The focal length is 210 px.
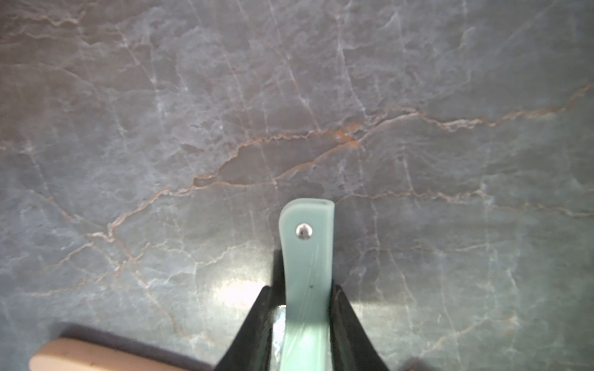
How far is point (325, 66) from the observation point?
0.079 m

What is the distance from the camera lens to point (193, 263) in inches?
3.91

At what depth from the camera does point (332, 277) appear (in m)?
0.094

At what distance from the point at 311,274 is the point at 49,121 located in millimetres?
132

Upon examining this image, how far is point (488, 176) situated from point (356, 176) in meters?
0.050

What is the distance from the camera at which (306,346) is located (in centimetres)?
9.0

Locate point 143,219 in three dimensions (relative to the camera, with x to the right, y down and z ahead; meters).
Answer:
(-0.072, 0.017, 0.098)

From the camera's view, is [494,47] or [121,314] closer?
[494,47]

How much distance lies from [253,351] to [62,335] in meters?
0.131

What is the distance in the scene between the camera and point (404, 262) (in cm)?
9.0

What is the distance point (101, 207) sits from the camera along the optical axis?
9.9 centimetres

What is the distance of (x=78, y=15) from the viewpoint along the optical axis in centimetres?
8.4

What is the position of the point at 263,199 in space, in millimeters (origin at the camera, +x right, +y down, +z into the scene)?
(-15, 7, 90)

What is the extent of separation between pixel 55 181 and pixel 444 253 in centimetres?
17.9

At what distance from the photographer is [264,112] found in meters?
0.084

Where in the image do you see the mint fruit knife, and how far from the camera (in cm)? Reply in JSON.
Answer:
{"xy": [306, 257], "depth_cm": 8.7}
